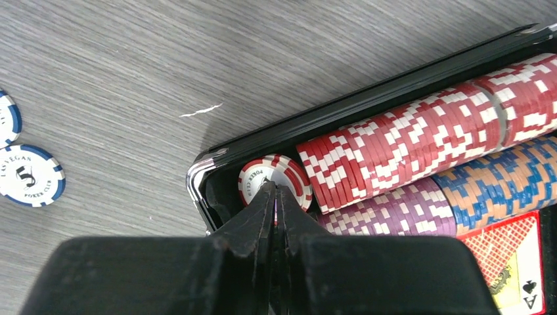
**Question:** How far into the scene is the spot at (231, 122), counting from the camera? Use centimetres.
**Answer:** ~16.9 centimetres

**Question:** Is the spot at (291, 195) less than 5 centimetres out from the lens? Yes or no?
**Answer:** no

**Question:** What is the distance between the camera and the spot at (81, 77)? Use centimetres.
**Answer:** ~15.5 centimetres

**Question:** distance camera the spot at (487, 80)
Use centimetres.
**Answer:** ~13.6 centimetres

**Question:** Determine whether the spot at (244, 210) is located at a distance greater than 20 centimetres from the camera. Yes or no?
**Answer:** no

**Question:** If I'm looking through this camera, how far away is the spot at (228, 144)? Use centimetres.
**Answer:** ~15.3 centimetres

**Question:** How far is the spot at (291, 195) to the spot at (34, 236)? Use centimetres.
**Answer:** ~18.1 centimetres

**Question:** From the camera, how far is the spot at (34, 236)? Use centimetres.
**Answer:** ~18.5 centimetres

